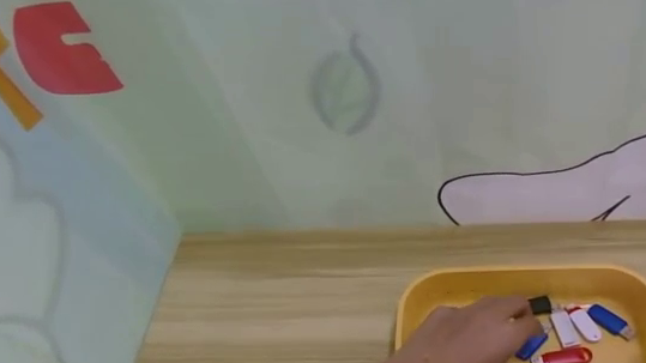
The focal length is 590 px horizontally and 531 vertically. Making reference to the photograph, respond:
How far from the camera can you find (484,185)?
615 mm

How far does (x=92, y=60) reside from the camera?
53.8 cm

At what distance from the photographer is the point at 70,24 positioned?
20.20 inches

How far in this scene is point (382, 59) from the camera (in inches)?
19.54

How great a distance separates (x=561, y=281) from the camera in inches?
22.33

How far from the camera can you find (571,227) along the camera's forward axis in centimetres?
63.4

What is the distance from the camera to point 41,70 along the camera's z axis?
0.53 meters

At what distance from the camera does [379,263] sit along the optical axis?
651mm

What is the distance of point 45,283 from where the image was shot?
1.758 feet

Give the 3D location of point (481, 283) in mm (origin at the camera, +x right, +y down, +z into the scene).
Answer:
(161, 116, 577)
